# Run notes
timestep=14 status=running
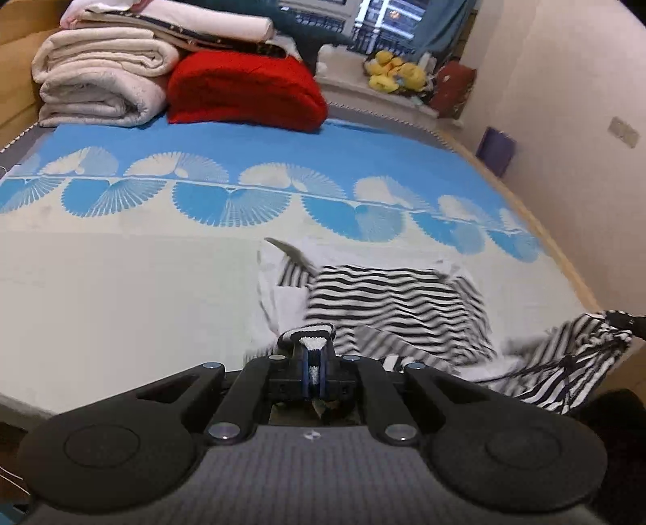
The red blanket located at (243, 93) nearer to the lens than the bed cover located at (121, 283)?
No.
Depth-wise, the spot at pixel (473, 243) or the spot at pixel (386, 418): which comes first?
Of the spot at pixel (473, 243) and the spot at pixel (386, 418), the one in front from the camera's view is the spot at pixel (386, 418).
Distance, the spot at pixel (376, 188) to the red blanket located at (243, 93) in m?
Measured in 3D, the distance from the spot at pixel (376, 188) to the red blanket located at (243, 93) is 0.532 m.
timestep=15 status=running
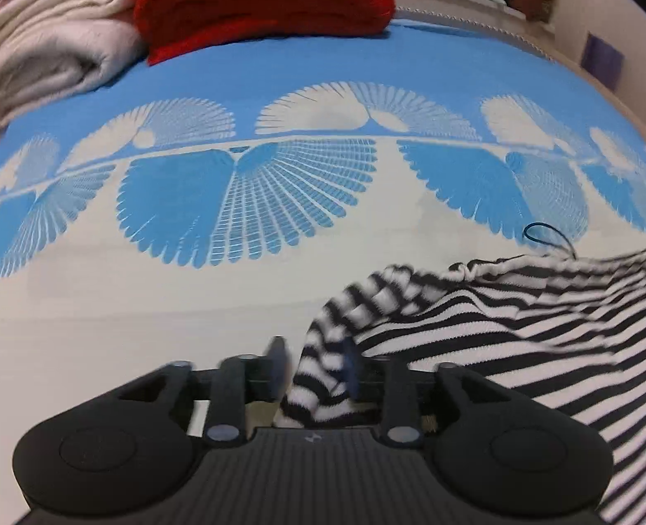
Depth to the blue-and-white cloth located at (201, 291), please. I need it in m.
The blue-and-white cloth located at (201, 291) lies at roughly 0.198 m from the camera.
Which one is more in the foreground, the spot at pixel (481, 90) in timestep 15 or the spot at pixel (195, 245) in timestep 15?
Between the spot at pixel (195, 245) in timestep 15 and the spot at pixel (481, 90) in timestep 15, the nearer to the camera turns out to be the spot at pixel (195, 245) in timestep 15.
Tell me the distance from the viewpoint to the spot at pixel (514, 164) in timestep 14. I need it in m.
Relative to the camera, the spot at pixel (514, 164) in timestep 14 sits at a depth of 1.335 m.
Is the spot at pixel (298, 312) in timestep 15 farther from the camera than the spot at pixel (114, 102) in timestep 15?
No.
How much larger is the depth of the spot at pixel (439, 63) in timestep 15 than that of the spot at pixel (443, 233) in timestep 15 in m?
Seen from the camera, the spot at pixel (439, 63) in timestep 15 lies further off than the spot at pixel (443, 233) in timestep 15 by about 0.231 m.
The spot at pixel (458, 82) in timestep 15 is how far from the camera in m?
Along the camera's viewing axis, the spot at pixel (458, 82) in timestep 15 is 0.412 m out.
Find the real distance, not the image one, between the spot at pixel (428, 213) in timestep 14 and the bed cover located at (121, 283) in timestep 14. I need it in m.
As the crow flies, the spot at pixel (428, 213) in timestep 14 to the bed cover located at (121, 283) in timestep 14 is 0.766 m.
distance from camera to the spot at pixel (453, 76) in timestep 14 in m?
Relative to the camera, the spot at pixel (453, 76) in timestep 14 sits at a depth of 1.296 m.
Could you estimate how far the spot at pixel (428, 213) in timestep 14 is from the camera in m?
In camera coordinates, the spot at pixel (428, 213) in timestep 14 has a depth of 0.800 m.
